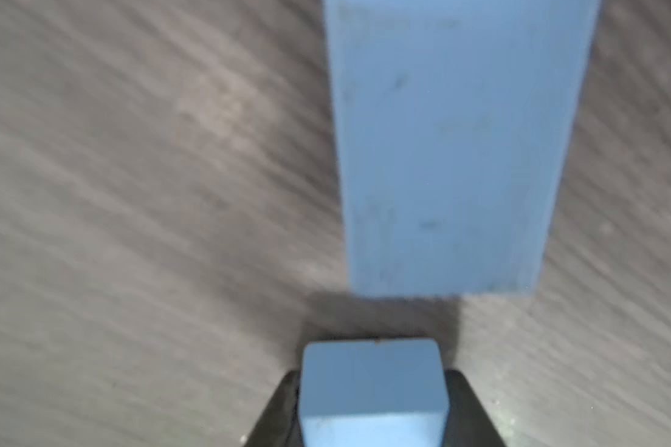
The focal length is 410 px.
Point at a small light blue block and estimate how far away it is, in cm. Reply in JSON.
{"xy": [374, 396], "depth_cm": 8.1}
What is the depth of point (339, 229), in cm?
7.6
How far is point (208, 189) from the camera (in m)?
0.072
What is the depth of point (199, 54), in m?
0.060
